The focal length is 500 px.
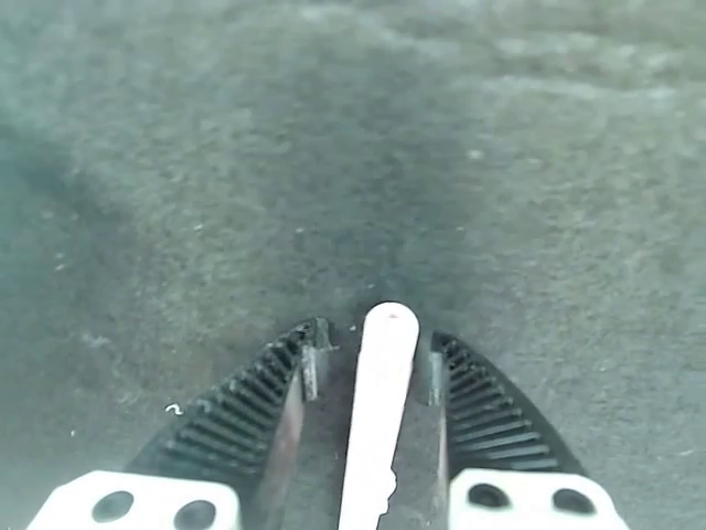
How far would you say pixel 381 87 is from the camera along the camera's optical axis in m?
0.11

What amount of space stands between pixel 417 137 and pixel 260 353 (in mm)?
62

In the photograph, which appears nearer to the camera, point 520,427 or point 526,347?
point 520,427

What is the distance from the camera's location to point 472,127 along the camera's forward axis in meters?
0.11

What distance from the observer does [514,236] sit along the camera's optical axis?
122 millimetres

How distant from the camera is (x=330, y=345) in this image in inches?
5.50

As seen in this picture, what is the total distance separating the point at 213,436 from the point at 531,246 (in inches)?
3.30

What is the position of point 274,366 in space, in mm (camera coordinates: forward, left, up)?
(110, 21, -22)

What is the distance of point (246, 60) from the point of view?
10.4cm

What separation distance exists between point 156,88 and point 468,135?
0.226 feet

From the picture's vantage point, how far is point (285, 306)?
13.6 cm

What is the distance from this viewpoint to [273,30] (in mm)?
101

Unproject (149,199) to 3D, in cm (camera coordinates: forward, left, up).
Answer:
(12.1, 5.3, 1.6)

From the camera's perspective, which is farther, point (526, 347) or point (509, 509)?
point (526, 347)

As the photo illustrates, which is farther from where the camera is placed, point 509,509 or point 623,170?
point 623,170

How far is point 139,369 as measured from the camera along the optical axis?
0.15m

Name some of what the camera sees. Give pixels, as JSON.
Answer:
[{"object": "white pen", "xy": [373, 432]}]

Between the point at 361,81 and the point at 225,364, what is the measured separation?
0.293 ft
